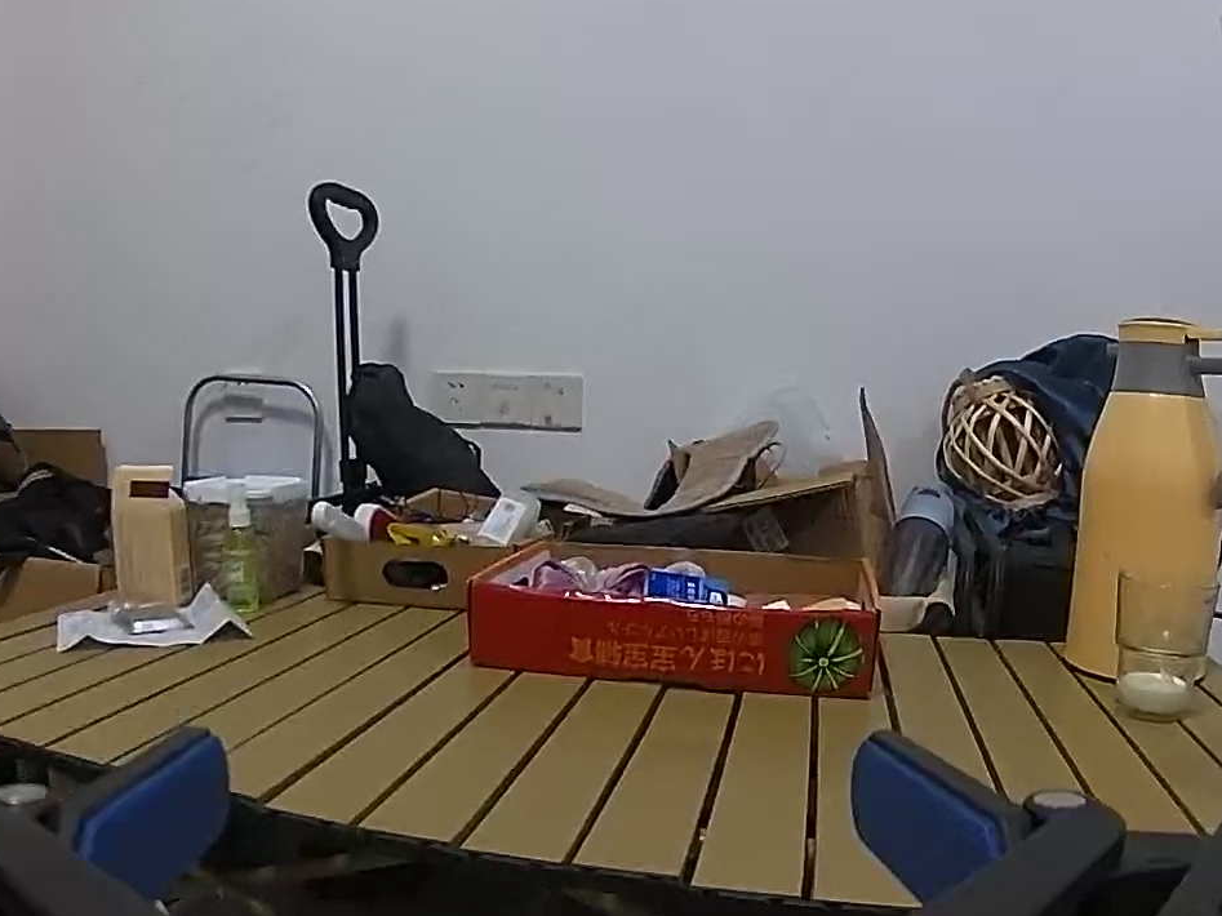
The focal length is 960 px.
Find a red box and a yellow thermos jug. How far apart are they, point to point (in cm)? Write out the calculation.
Red box: pixel (731, 649), depth: about 70.8 cm
Yellow thermos jug: pixel (1154, 492), depth: about 66.9 cm
Gap across the image: about 37.5 cm
Depth gap = 70.8 - 66.9 = 3.9 cm
Straight-line distance = sqrt(gap across the image^2 + depth gap^2) = sqrt(37.5^2 + 3.9^2) = 37.7 cm
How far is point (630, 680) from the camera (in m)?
0.737
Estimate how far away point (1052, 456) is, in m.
1.167
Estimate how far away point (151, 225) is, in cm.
169.4
